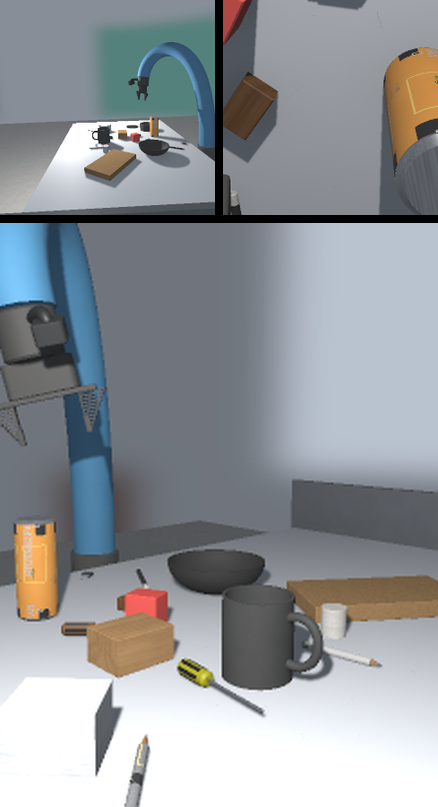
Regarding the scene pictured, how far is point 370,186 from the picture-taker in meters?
0.404

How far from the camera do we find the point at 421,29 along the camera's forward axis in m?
0.346

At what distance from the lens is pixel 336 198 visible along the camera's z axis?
411mm

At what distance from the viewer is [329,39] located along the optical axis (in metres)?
0.352

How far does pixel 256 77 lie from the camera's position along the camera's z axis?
36.7 cm

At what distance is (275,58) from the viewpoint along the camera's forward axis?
361 mm
